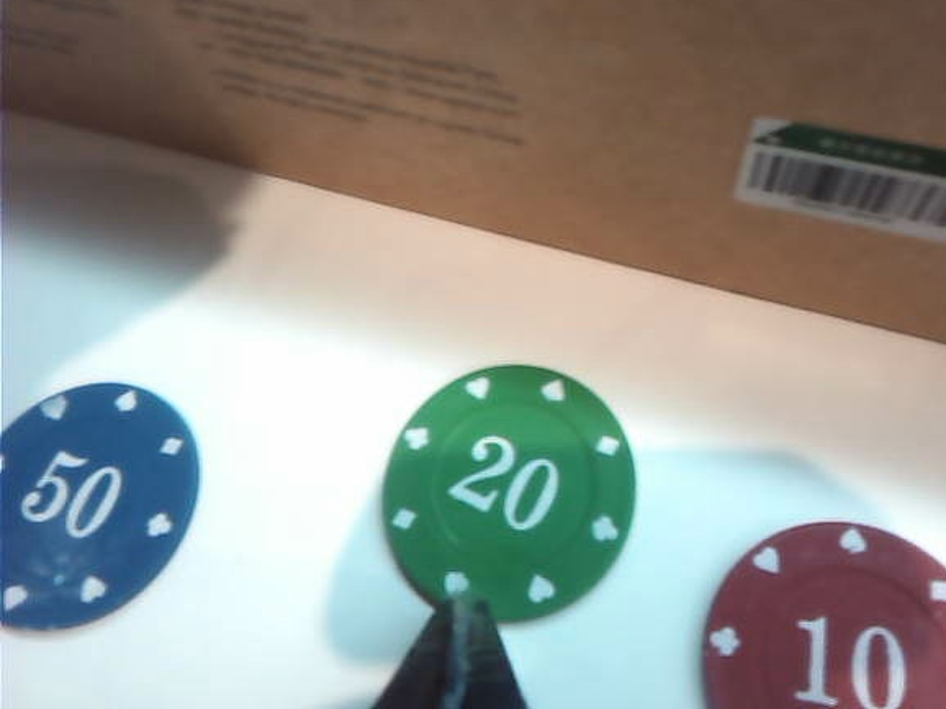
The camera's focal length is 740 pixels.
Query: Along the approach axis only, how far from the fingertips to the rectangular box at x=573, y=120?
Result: 3.8 centimetres
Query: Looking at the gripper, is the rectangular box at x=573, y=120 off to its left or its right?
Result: Right
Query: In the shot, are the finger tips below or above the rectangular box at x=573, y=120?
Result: Below
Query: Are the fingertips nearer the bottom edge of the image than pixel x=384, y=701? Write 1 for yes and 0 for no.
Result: 0
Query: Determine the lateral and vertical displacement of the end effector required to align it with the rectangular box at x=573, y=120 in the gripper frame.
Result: 1.4 centimetres right / 5.1 centimetres up
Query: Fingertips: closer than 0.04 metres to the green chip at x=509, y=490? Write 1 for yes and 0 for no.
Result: 1
